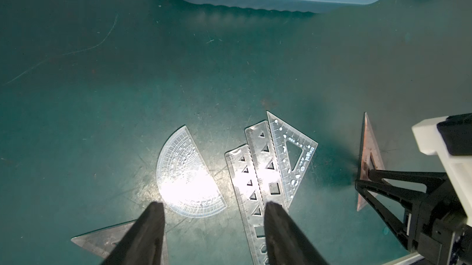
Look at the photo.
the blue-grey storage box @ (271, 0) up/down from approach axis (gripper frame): 8.6cm up
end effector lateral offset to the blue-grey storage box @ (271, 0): 4.8cm right
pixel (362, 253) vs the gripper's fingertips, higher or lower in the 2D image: lower
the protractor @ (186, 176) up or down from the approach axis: down
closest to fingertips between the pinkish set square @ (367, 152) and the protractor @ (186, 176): the protractor
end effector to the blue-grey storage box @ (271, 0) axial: 12.6cm
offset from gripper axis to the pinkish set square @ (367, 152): 22.4cm right / 10.1cm down
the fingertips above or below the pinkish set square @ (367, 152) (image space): below
